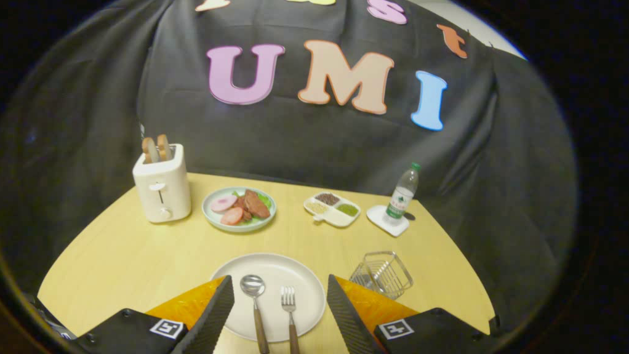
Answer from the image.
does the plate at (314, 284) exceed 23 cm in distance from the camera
Yes.
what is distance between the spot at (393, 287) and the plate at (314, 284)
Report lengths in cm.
17.7
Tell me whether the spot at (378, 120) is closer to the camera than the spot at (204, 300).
No.
